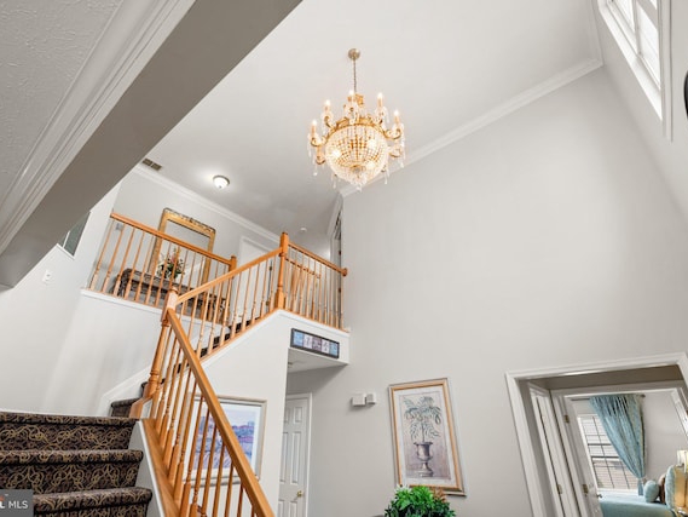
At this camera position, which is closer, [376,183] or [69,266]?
[69,266]

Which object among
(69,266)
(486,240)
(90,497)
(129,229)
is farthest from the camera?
(129,229)

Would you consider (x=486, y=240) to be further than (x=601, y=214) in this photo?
Yes

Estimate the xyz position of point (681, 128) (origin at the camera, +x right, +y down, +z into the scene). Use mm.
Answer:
(2021, -776, 2202)

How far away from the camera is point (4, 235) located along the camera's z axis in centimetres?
197

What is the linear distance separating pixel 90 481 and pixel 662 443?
9.98 m

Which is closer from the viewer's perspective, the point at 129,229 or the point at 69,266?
the point at 69,266

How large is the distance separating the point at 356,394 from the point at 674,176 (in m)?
3.63

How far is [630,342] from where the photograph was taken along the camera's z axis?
2.97 meters

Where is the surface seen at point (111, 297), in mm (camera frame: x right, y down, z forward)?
(-2583, 430, 3941)

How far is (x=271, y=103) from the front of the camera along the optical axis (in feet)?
14.7

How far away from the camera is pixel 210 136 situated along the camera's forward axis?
16.2ft

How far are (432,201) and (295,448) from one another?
3.69m

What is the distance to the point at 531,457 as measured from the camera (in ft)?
10.2

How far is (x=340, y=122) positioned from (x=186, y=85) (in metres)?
2.41

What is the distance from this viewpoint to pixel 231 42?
0.95 meters

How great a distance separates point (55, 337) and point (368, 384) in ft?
10.6

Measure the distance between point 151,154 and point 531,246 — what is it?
5112 mm

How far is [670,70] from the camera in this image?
1945mm

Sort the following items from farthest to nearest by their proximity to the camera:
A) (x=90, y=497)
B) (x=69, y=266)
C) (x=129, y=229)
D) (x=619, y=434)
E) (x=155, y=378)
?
(x=619, y=434) > (x=129, y=229) > (x=69, y=266) > (x=155, y=378) > (x=90, y=497)

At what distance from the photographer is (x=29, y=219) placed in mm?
1707

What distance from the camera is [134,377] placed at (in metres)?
3.88

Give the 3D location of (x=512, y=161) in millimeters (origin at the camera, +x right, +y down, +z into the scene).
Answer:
(1946, -1122, 4212)
